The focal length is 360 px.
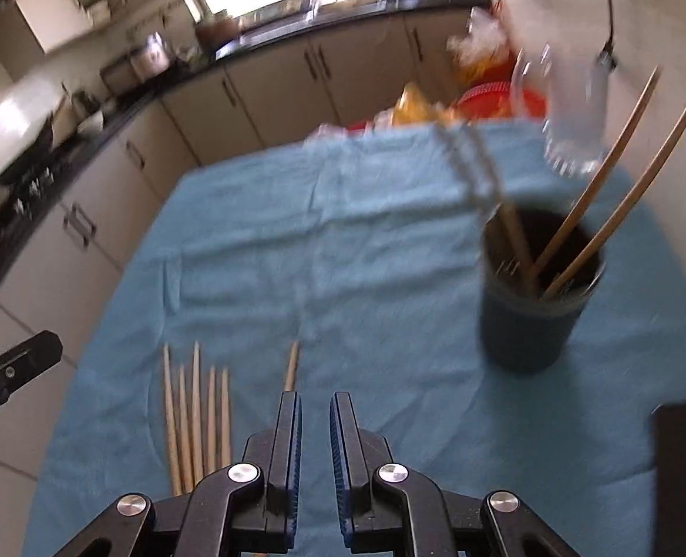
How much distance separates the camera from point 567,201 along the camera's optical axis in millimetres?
343

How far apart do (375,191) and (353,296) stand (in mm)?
158

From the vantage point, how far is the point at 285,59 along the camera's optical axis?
1.23m

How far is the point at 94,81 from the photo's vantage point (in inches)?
57.52

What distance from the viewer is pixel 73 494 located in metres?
0.24

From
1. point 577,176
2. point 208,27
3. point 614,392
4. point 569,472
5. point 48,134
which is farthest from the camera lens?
point 208,27

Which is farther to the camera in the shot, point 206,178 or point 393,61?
point 393,61

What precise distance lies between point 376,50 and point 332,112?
0.34 m

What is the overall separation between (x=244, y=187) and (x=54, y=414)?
90.8 cm

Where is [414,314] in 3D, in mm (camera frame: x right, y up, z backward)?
(62, -30, -303)

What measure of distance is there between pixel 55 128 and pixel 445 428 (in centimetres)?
196.3

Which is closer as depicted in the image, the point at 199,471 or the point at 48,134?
the point at 199,471

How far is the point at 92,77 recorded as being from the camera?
1453 mm

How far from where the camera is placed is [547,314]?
180 millimetres

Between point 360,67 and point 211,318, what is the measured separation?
4.126 feet

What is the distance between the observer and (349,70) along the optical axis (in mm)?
1254

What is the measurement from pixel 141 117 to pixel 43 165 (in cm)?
45.9

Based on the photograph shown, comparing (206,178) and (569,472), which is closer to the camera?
(569,472)

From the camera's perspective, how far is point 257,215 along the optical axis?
458 millimetres

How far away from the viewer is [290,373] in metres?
0.29

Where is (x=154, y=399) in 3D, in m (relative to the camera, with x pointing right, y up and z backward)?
(-0.185, -0.118, -0.307)

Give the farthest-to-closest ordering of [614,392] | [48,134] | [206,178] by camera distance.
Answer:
[48,134], [206,178], [614,392]

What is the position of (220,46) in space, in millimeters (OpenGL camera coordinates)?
(-575, 1182, -1461)
